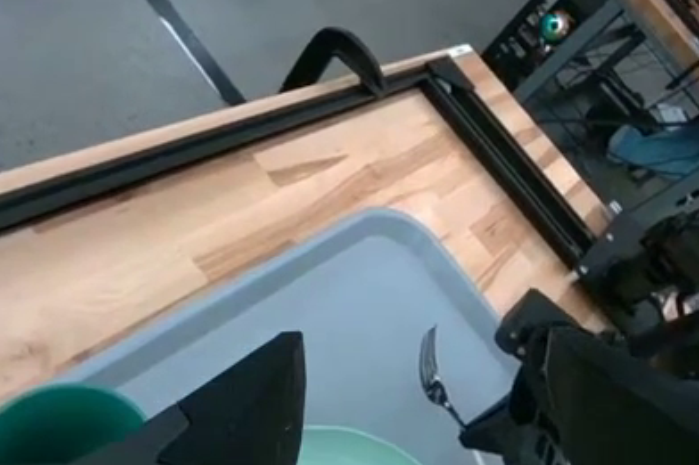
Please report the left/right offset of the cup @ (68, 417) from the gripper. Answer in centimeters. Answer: left: 15.8
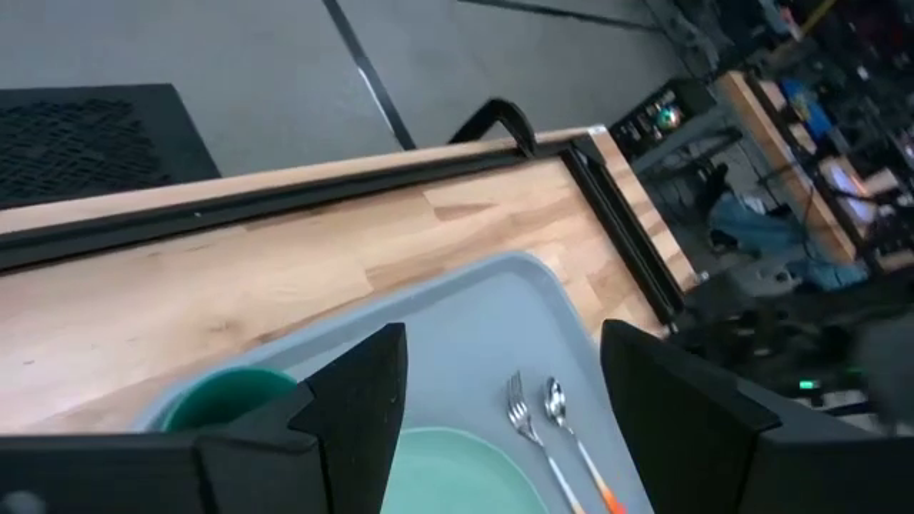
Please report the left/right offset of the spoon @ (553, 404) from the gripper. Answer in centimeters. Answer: right: 8.8
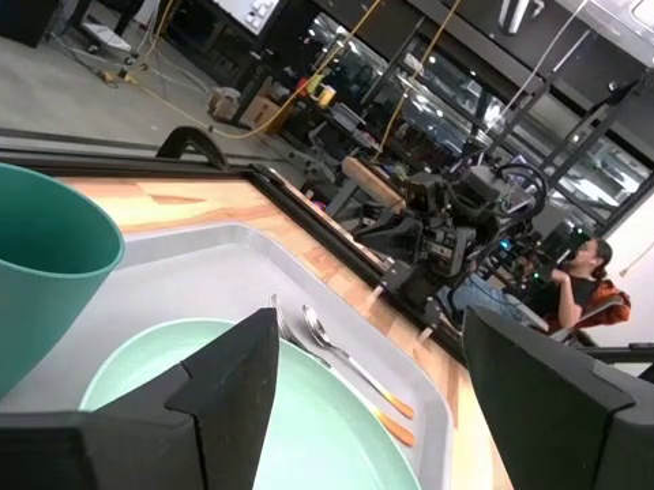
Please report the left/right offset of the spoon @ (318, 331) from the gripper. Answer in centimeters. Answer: left: 2.4
